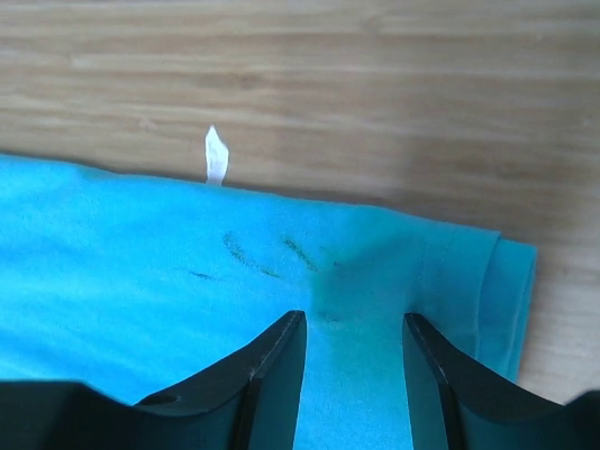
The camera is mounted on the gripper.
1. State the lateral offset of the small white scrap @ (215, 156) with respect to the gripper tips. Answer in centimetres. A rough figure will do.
5 centimetres left.
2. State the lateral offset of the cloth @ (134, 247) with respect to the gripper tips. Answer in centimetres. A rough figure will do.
9 centimetres left.
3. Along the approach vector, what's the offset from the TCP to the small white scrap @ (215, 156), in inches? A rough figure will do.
The small white scrap @ (215, 156): 2 inches.
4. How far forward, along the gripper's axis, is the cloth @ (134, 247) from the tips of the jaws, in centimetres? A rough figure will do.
Still 4 centimetres.
